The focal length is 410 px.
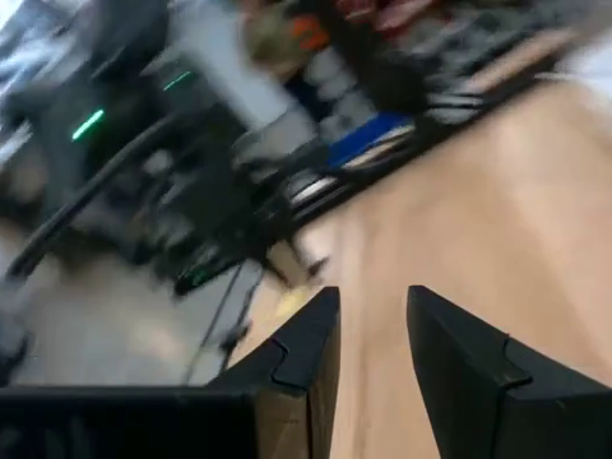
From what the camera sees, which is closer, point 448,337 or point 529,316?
point 448,337

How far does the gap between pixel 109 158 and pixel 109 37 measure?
0.095m

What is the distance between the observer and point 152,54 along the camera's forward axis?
1.031 feet

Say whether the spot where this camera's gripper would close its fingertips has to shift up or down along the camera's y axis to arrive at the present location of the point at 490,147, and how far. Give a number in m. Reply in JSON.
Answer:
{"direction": "up", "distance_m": 0.134}

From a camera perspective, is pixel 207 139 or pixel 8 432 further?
pixel 207 139

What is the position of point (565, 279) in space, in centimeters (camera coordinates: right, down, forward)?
(21.5, 4.2, 32.8)

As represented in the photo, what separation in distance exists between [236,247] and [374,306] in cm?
20.5

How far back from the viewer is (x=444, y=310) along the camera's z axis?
86mm

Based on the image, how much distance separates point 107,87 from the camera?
0.301 m

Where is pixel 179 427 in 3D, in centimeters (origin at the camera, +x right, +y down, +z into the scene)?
(-1.1, 1.7, 3.6)

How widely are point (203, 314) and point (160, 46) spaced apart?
3090mm

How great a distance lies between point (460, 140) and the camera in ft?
2.079

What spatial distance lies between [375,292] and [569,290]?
0.701 ft

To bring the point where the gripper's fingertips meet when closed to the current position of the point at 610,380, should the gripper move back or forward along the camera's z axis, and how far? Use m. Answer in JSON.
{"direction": "forward", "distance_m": 0.144}

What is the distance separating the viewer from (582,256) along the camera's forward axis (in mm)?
332

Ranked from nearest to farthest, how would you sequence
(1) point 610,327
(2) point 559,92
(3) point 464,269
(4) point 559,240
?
(1) point 610,327, (4) point 559,240, (3) point 464,269, (2) point 559,92

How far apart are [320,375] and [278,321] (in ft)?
1.739

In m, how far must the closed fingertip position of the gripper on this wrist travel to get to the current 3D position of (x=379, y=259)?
0.435

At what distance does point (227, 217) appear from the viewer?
1.068 ft

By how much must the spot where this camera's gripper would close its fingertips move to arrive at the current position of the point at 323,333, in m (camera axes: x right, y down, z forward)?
(-0.014, 0.000, -0.031)

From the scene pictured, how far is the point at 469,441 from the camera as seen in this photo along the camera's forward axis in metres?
0.067

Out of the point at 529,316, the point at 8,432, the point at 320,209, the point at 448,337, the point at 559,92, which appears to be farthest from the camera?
the point at 320,209

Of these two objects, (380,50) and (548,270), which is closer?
(548,270)

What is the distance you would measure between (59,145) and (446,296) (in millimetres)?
352

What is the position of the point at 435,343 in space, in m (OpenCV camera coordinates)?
(0.026, 0.023, 0.081)

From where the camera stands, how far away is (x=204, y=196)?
32.0 centimetres

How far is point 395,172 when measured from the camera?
70.7 cm
